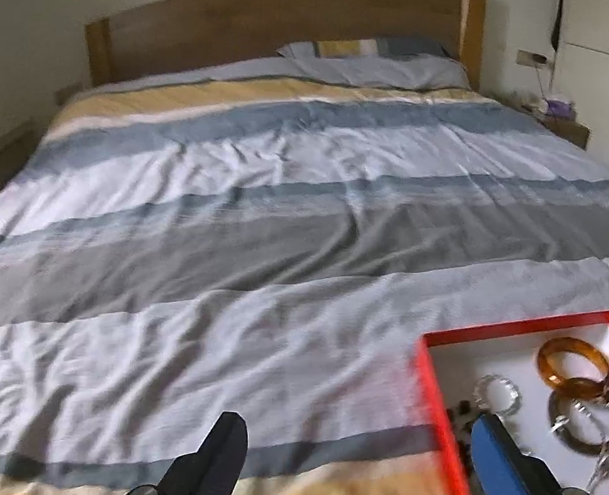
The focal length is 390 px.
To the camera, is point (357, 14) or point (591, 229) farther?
point (357, 14)

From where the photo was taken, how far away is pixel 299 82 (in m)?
1.307

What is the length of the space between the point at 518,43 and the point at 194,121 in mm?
1634

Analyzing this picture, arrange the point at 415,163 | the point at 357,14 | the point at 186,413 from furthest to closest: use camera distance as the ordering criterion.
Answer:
1. the point at 357,14
2. the point at 415,163
3. the point at 186,413

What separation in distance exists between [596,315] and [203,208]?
0.517 m

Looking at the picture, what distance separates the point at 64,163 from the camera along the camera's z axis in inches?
36.86

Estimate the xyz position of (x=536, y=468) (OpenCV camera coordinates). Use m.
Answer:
(0.054, 0.050, 0.067)

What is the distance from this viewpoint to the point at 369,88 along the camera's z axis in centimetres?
133.4

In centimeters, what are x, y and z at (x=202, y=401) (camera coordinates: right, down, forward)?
(-8.4, 11.7, 28.1)

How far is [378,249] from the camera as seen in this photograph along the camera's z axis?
1.446 ft

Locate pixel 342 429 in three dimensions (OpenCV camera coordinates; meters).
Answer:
(0.025, 0.129, 0.254)

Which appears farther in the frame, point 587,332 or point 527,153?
point 527,153

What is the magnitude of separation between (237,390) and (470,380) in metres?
0.190

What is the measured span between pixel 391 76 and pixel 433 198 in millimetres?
1038

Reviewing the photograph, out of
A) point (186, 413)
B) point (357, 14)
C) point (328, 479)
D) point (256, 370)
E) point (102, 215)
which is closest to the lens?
point (328, 479)

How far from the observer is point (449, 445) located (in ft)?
0.676

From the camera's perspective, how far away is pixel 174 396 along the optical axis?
28.7 cm

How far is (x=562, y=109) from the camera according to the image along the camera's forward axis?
1514 mm

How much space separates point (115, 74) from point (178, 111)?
72.7cm

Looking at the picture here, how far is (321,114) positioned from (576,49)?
4.916 feet

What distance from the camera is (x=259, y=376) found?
11.78 inches

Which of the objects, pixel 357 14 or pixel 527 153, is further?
pixel 357 14

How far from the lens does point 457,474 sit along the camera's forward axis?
188 mm
